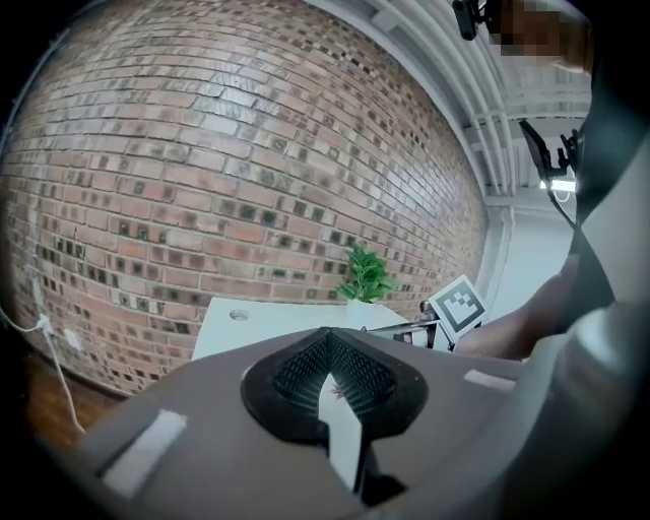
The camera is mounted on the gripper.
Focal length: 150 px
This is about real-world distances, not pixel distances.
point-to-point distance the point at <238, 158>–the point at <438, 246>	131.8 cm.
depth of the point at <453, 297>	16.0 cm.
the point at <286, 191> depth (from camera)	46.4 cm.
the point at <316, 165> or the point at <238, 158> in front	The point at <238, 158>.
